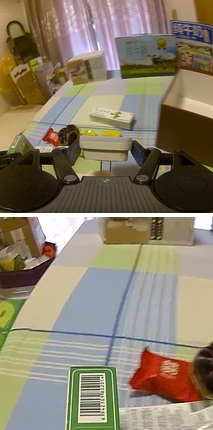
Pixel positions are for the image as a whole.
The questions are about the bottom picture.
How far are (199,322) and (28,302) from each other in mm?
231

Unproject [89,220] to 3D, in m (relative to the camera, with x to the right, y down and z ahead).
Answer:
(-0.040, -0.258, 0.683)

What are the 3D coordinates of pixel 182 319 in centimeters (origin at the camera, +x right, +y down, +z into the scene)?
(9.5, -0.6, 35.5)

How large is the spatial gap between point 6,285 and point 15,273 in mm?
70

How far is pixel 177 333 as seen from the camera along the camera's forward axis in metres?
0.333

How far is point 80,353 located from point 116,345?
0.042 meters

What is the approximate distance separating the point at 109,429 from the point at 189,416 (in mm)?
105

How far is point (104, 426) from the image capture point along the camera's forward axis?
0.472ft

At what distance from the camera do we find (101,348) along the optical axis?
31.2 centimetres

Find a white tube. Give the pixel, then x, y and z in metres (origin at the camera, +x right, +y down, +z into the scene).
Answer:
(185, 426), at (0.064, 0.080, 0.213)

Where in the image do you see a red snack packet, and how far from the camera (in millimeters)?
[160, 378], 248 millimeters

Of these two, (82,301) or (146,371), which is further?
(82,301)

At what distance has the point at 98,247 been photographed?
543mm

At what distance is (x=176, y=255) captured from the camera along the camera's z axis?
519mm

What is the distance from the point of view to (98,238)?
0.581 meters

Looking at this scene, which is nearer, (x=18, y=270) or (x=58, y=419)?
(x=58, y=419)

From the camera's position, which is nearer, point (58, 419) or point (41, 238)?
point (58, 419)

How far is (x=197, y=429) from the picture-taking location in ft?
0.677

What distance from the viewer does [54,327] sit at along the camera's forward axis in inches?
13.62
